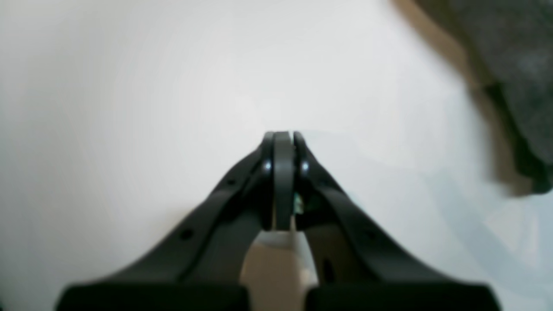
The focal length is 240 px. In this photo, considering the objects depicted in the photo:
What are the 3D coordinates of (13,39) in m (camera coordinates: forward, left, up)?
(0.152, 0.179, 0.080)

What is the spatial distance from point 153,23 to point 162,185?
9.8cm

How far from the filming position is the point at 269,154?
10.1 cm

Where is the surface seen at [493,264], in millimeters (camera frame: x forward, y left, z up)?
(128, -118, -59)

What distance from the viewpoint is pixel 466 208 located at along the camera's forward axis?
0.127 m

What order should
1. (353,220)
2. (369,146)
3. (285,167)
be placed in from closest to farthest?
(353,220) → (285,167) → (369,146)

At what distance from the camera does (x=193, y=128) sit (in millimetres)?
143

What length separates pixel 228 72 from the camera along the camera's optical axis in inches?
5.25

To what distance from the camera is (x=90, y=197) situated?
0.173 meters

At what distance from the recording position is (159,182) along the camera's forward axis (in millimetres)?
155

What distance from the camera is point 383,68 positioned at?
12.4cm

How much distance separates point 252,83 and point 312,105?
0.036 meters

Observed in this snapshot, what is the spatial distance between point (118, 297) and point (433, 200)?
5.71 inches

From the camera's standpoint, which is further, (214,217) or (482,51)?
(482,51)

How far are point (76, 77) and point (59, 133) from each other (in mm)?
45

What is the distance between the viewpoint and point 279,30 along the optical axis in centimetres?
12.7

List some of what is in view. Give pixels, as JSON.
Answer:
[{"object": "T-shirt", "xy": [513, 64]}]

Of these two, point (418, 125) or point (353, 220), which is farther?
point (418, 125)
